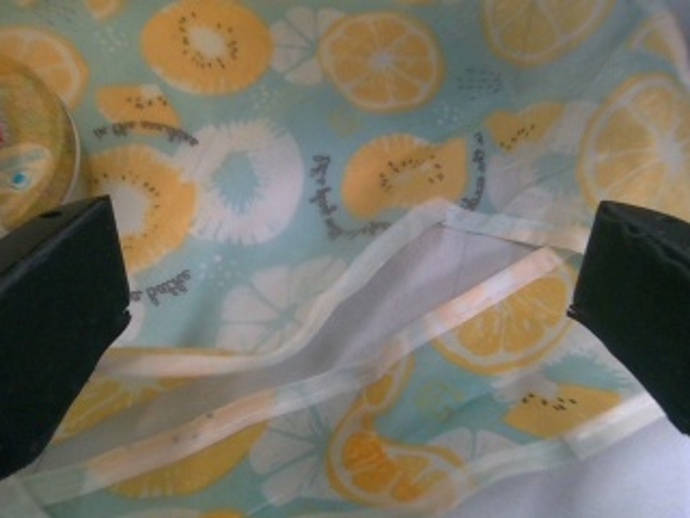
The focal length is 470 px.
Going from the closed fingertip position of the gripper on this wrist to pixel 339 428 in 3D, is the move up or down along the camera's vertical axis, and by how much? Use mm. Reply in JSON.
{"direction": "down", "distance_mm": 51}

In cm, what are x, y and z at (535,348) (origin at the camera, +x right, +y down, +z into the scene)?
(5.8, 2.7, 14.6)

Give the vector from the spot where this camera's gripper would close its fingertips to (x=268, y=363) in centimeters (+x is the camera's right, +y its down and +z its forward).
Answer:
(-2.1, 3.4, 2.4)

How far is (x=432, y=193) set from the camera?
0.16 m

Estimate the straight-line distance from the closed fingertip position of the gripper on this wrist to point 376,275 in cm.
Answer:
4.0

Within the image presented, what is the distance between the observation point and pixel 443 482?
0.414ft

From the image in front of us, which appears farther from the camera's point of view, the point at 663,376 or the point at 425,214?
the point at 425,214

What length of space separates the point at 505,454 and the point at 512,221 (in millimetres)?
73

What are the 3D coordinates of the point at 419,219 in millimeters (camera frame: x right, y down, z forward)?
(24, -13, 154)

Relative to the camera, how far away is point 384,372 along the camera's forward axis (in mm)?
137

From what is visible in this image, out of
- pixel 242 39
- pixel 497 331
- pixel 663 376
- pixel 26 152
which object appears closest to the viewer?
pixel 663 376

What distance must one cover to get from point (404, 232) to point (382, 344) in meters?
0.04

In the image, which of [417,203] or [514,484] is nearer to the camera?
[514,484]

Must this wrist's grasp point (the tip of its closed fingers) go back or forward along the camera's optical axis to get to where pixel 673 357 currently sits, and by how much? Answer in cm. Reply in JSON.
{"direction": "back", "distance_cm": 3.6}

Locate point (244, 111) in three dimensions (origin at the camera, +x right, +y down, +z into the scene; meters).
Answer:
(-0.035, -0.052, 0.163)

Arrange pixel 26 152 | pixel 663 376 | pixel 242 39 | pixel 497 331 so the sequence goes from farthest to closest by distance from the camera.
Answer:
pixel 242 39
pixel 497 331
pixel 26 152
pixel 663 376

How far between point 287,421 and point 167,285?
5.3cm

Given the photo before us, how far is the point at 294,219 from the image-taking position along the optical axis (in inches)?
5.90

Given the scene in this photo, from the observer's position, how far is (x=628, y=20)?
14.9 centimetres

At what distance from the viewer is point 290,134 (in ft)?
0.53

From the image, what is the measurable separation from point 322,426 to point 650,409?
0.09 meters

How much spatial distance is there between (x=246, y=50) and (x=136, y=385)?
0.12 metres

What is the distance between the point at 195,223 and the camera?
144 mm

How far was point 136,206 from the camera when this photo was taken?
144mm

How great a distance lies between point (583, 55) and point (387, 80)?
66mm

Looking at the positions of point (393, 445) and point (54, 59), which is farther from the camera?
point (54, 59)

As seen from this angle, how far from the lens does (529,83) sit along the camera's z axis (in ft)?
0.57
